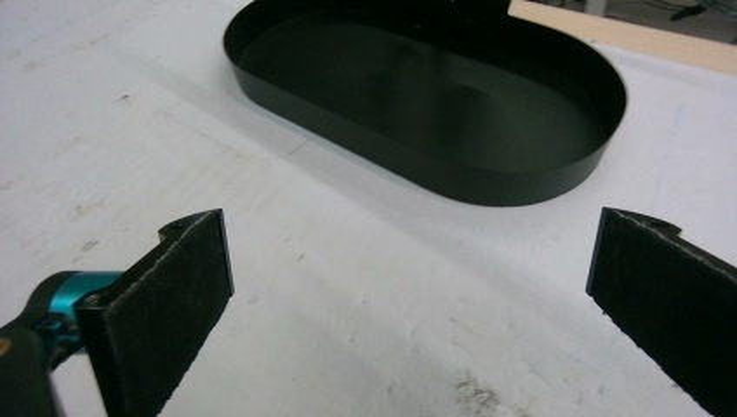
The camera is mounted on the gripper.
The point at (192, 334): more than 10 centimetres from the lens or not?
Options: Yes | No
Answer:
No
distance camera the point at (169, 160)
Options: 118.5 centimetres | 42.5 centimetres | 71.0 centimetres | 25.5 centimetres
Answer:
25.5 centimetres
Order the point at (263, 339) and the point at (92, 79) by distance to the camera: which is closest?
Options: the point at (263, 339) | the point at (92, 79)
Answer:
the point at (263, 339)
Camera distance of the point at (517, 330)?
Options: 4.0 centimetres | 17.3 centimetres | 1.9 centimetres | 8.3 centimetres
Answer:
17.3 centimetres
How much farther off is the point at (59, 47) than the point at (73, 94)?
Options: 9.1 centimetres | 16.1 centimetres | 2.9 centimetres | 5.2 centimetres
Answer:
5.2 centimetres
